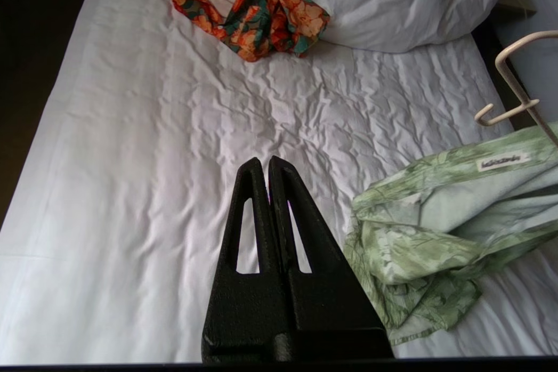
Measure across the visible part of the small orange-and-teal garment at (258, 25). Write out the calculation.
Physical size ≈ 32.0 cm
Opposite edges: (196, 25), (326, 25)
Size in the image = 326 - 196 = 130 px
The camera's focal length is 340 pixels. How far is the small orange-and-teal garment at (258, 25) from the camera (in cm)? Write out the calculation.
Distance = focal length * physical size / size in the image = 340 * 32.0 / 130 = 83.7 cm
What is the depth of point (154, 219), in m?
0.607
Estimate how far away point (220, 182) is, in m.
0.673
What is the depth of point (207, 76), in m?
0.794
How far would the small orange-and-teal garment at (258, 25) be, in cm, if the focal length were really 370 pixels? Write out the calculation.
Distance = focal length * physical size / size in the image = 370 * 32.0 / 130 = 91.1 cm
